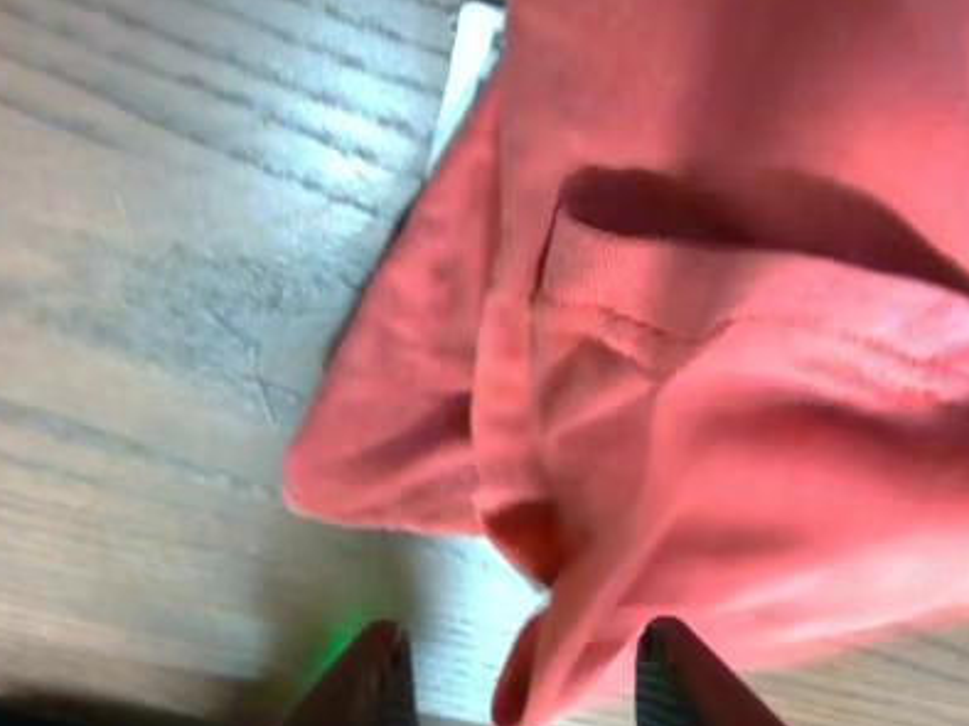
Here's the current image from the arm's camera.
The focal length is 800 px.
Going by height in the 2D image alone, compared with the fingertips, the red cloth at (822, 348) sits higher.
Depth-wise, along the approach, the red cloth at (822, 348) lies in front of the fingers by 2.5 inches.
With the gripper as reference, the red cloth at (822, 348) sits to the right.
